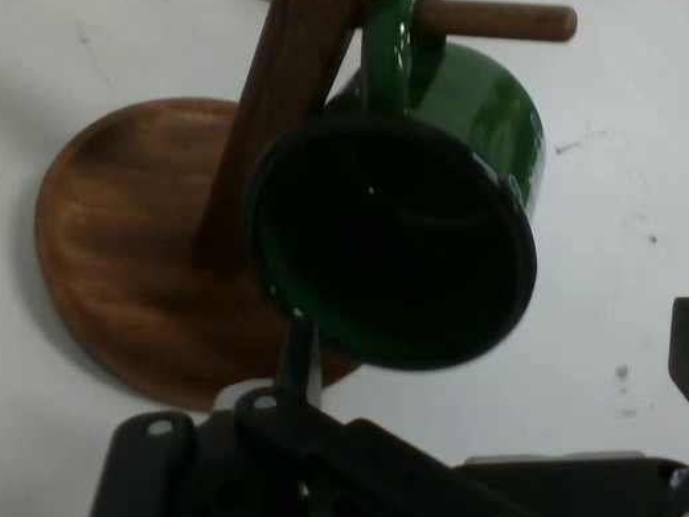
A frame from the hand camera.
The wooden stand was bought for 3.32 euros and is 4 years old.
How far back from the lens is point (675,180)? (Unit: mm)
approx. 508mm
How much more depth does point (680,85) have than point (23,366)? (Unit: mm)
approx. 299mm
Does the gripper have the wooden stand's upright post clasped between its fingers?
No, the gripper is not clasping the upright post.
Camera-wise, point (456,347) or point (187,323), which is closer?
point (456,347)
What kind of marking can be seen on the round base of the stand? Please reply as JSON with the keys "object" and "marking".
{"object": "round base of the stand", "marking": "wood grain"}
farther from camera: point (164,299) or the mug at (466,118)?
point (164,299)
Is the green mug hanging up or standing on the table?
The green mug is hanging by its handle from a peg.
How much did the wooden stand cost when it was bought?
The wooden stand cost 3.32 euros.
